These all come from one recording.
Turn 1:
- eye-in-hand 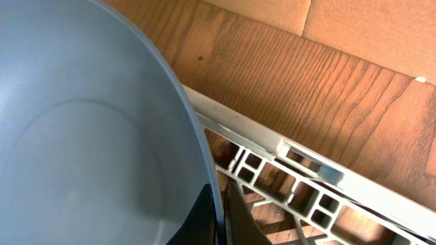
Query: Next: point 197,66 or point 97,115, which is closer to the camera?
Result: point 97,115
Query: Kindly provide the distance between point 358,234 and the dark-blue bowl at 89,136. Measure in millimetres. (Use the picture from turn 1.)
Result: 215
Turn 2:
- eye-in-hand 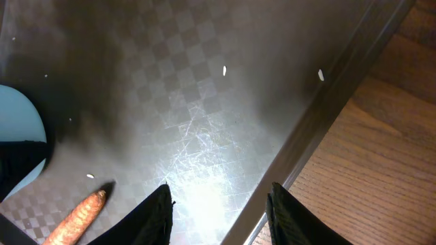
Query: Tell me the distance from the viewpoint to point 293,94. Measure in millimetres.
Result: 143
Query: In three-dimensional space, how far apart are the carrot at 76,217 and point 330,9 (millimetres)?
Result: 255
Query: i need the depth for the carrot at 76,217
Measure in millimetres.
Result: 197
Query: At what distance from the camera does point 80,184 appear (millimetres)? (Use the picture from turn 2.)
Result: 210
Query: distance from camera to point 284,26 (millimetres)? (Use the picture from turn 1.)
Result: 219
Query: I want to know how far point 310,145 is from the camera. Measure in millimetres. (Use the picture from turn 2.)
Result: 146
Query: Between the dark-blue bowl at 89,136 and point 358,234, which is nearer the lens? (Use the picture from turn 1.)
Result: dark-blue bowl at 89,136
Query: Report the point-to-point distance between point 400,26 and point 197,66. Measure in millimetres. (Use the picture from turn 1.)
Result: 170
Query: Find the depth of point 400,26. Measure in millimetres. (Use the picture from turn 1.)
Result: 150
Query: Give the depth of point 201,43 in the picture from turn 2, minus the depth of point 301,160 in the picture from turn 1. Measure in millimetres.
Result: -39
